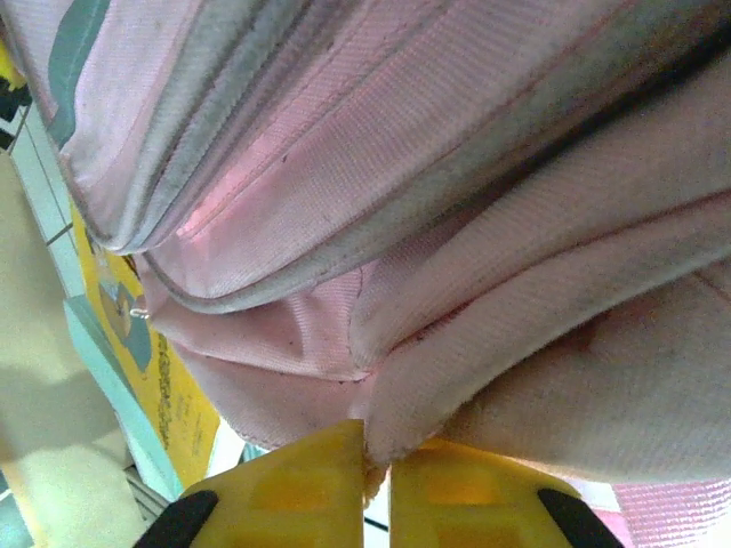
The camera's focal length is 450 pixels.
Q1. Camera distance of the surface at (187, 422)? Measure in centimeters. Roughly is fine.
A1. 26

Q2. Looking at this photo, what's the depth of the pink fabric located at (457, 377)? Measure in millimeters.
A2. 70

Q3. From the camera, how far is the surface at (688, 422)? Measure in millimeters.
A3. 62

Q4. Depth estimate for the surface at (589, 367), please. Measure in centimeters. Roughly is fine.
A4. 7

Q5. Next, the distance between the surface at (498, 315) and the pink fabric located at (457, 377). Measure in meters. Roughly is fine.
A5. 0.01

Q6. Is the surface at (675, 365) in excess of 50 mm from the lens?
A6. Yes.

